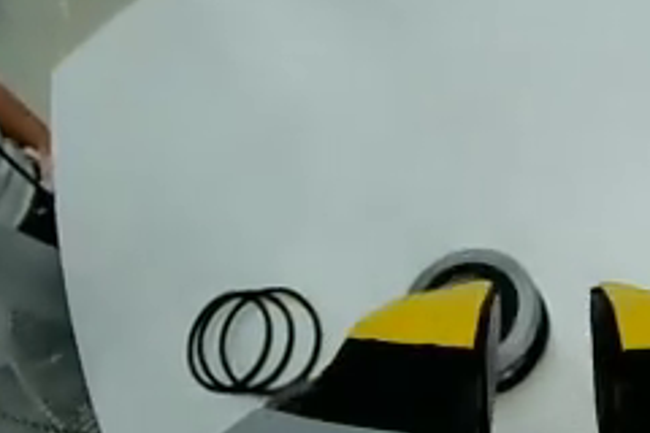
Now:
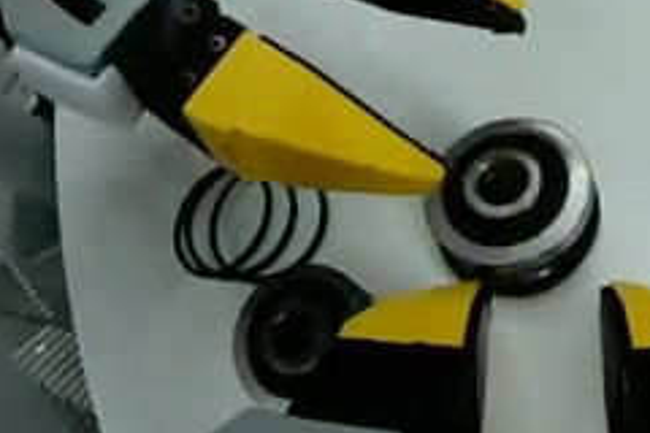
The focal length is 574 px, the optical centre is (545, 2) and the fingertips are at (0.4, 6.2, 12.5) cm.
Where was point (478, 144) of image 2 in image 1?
[448, 273]
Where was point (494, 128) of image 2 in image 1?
[461, 258]
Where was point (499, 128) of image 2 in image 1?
[468, 259]
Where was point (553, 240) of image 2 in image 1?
[511, 350]
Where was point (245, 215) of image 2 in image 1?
[250, 336]
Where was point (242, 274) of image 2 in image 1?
[251, 388]
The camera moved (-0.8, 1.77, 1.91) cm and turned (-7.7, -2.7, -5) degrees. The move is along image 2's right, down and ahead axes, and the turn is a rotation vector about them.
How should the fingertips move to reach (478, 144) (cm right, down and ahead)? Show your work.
In image 1: (448, 273)
Lens distortion: too large to triangulate
Depth ≈ 14.0 cm
Right of the camera ≈ -1.7 cm
Down from the camera ≈ 3.6 cm
Offset = (right, down, depth) - fingertips = (-1.7, 3.6, 14.0) - (0.4, 6.2, 12.5) = (-2.1, -2.6, 1.5) cm
Between the fingers? no
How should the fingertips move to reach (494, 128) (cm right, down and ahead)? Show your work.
In image 1: (461, 258)
Lens distortion: too large to triangulate
Depth ≈ 14.3 cm
Right of the camera = (x - centre x) × depth / focal length = (494 - 545) × 14.3 / 574 = -1.3 cm
Down from the camera = (y - centre y) × depth / focal length = (128 - 2) × 14.3 / 574 = 3.1 cm
Offset = (right, down, depth) - fingertips = (-1.3, 3.1, 14.3) - (0.4, 6.2, 12.5) = (-1.7, -3.1, 1.8) cm
Between the fingers? no
